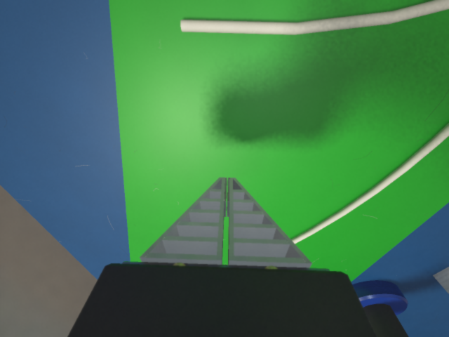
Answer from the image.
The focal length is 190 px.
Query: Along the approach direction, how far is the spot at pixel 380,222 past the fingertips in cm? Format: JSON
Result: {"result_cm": 4.2}
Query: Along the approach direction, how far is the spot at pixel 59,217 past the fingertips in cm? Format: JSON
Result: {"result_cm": 4.7}
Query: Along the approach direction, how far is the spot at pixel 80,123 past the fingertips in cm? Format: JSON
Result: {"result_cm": 5.4}
